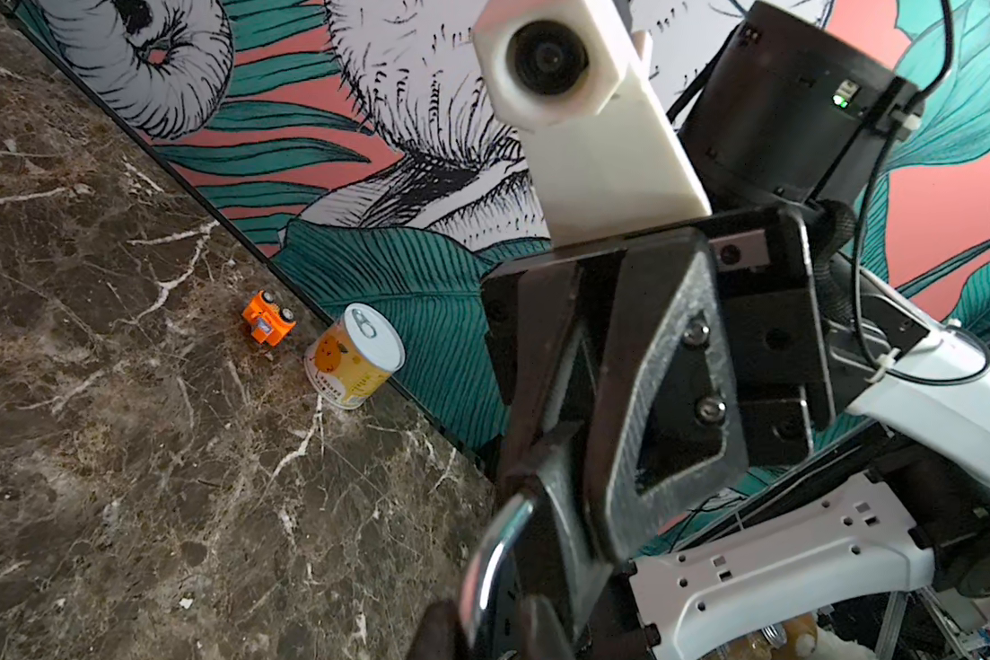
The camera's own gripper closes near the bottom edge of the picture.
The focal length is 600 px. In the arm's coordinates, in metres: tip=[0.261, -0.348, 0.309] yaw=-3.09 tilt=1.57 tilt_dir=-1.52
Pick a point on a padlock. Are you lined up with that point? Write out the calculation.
Padlock: at (480, 586)
Where the gripper would land if it went straight down: below the picture
Offset right in the picture ~ -0.007 m
Offset up in the picture ~ 0.001 m
Picture right, in the arm's axes = (cos(yaw), sin(yaw)) = (cos(-3.09), sin(-3.09)) = (-0.999, -0.052)
Picture up, in the arm's axes = (-sin(yaw), cos(yaw)) = (0.052, -0.999)
Move = offset right * picture right + offset up * picture up = -0.007 * (-0.999, -0.052) + 0.001 * (0.052, -0.999) = (0.007, -0.001) m
Goal = tip + move = (0.261, -0.348) + (0.007, -0.001) = (0.268, -0.349) m
Length of the move = sqrt(0.007**2 + (-0.001)**2) = 0.007 m
Lined up (within 0.02 m)? 0.007 < 0.02, so yes
